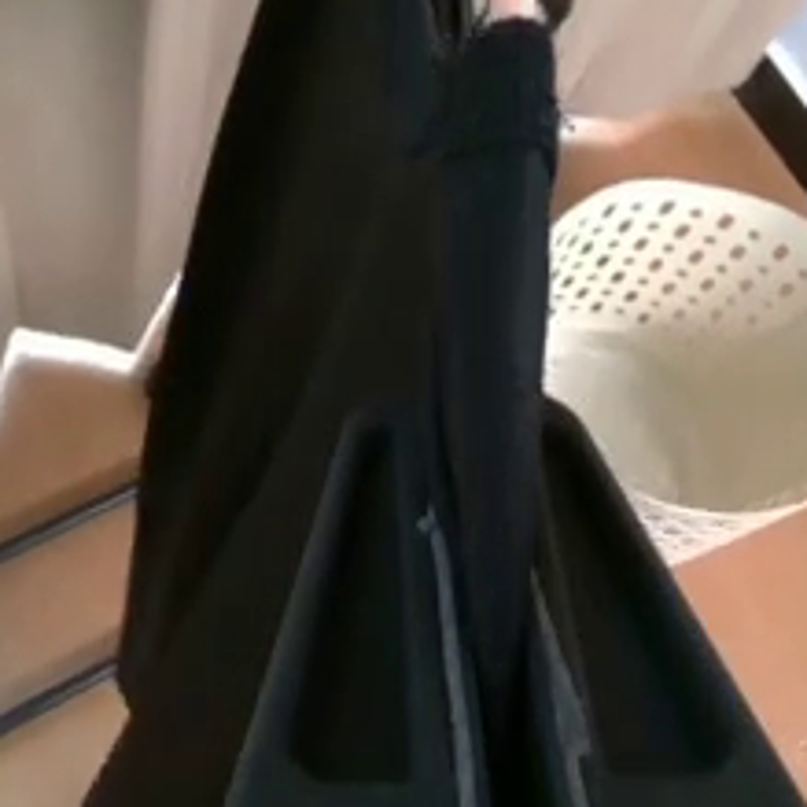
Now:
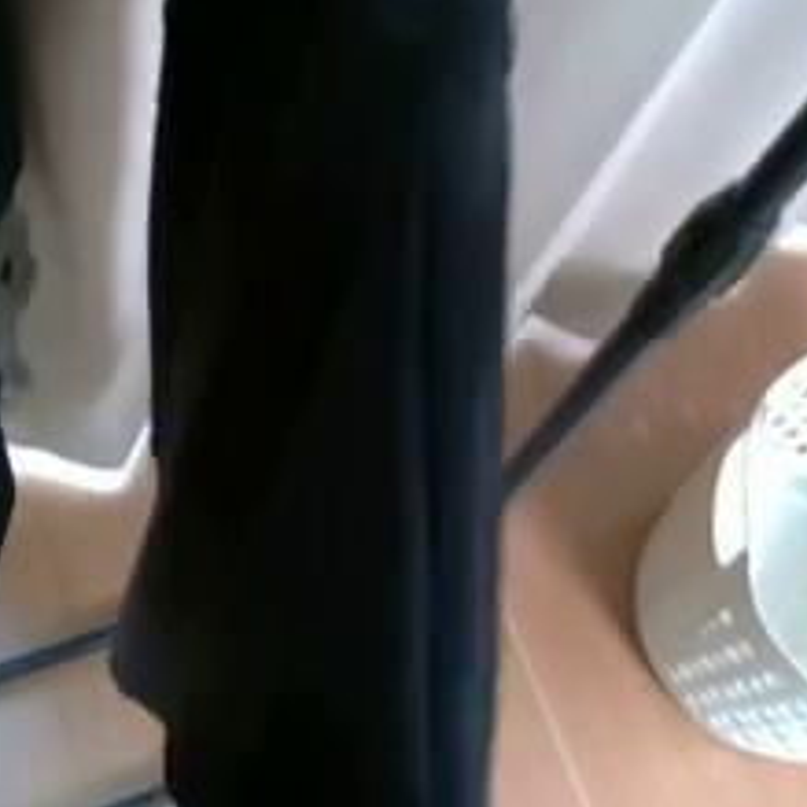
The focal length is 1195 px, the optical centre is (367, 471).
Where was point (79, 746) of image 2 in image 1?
out of view
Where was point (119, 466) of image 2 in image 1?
out of view
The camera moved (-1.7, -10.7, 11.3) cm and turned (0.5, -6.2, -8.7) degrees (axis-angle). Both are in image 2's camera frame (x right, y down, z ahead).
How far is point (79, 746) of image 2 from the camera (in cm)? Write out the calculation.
In image 1: out of view, so can't triangulate
Depth by eye ~ 114.2 cm
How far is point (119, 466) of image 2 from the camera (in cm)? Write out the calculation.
In image 1: out of view, so can't triangulate
Depth by eye ~ 121.7 cm
